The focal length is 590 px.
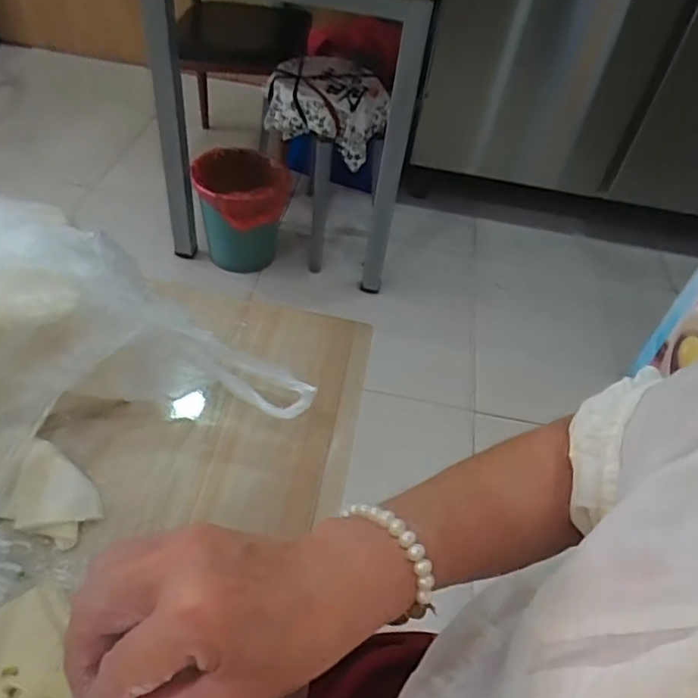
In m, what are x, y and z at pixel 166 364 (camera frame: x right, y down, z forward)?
(-0.105, 0.009, 0.338)

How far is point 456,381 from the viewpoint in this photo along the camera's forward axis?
139.2cm

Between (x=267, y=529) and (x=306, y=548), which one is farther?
(x=267, y=529)

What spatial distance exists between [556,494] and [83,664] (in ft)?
0.813

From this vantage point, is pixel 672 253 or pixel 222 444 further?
pixel 672 253

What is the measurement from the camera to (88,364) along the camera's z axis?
1.058 feet

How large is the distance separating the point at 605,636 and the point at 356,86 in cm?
141.6

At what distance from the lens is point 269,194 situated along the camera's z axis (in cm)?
142.2

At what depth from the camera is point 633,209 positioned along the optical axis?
2.049 metres

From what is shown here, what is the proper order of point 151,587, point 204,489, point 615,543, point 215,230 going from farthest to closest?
point 215,230
point 204,489
point 615,543
point 151,587

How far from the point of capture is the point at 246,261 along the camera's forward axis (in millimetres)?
1579

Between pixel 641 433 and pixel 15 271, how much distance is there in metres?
0.324

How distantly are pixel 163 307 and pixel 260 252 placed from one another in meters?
1.268

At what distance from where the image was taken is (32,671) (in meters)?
0.252

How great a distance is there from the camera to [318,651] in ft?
0.781

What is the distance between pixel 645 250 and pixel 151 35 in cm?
169.2

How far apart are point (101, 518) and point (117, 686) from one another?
0.111 m

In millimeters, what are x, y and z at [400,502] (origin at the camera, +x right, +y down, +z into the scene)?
(26, 79, 305)

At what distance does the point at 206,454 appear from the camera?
1.149ft

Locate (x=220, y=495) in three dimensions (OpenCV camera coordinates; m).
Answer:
(-0.072, 0.082, 0.330)

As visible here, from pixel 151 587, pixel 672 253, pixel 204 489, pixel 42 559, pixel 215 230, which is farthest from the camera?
pixel 672 253

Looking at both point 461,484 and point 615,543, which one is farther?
point 461,484

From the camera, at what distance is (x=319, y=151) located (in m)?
1.610
